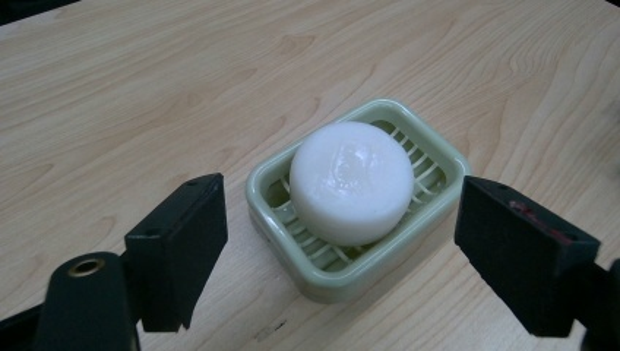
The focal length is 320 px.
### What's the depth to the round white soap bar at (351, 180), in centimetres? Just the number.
15.7

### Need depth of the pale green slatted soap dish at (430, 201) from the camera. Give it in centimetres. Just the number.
18.0

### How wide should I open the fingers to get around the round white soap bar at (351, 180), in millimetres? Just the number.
62

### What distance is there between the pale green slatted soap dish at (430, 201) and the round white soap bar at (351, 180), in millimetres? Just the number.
54

